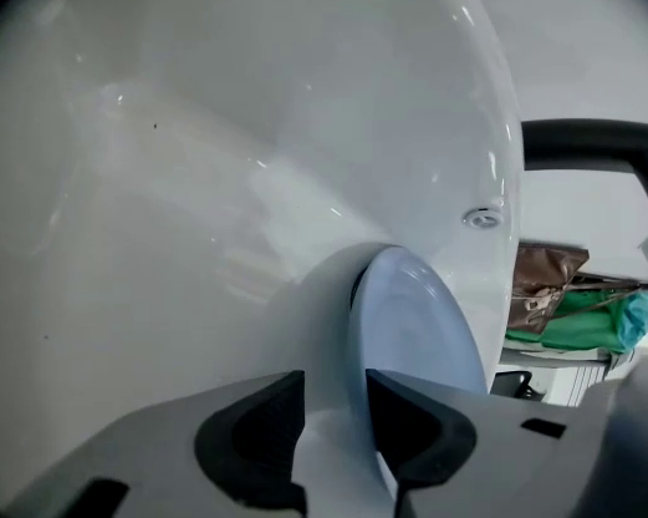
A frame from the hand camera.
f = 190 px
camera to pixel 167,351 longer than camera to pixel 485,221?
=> no
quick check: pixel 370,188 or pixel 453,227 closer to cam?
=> pixel 370,188
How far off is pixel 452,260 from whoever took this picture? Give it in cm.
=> 19.9 centimetres
